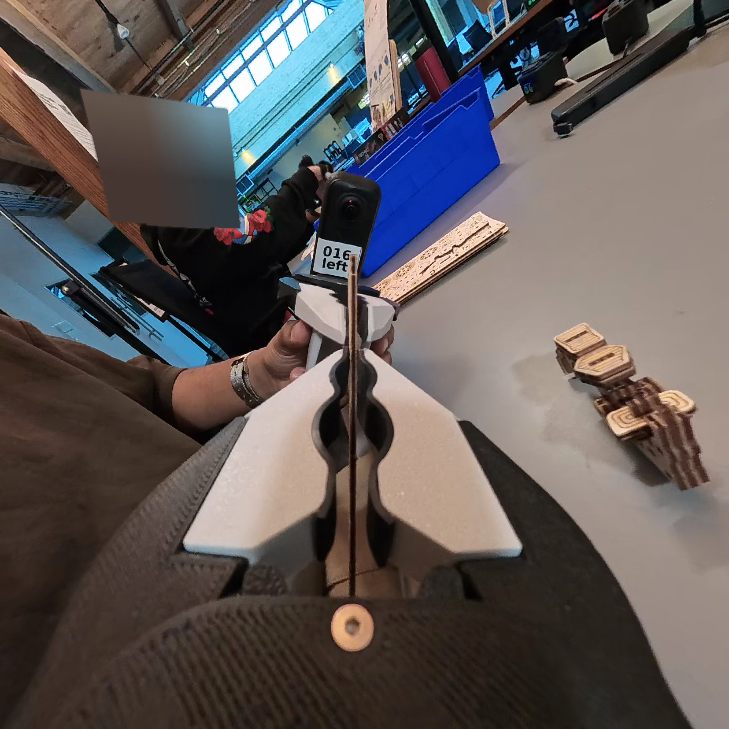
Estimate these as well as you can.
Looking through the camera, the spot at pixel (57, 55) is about 341.2 cm away.
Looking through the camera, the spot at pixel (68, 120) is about 153.5 cm away.
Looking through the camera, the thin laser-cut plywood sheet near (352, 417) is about 14.7 cm away.
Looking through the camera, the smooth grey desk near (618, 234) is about 26.2 cm away.
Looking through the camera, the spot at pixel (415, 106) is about 398.7 cm away.
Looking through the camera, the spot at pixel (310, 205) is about 106.1 cm away.
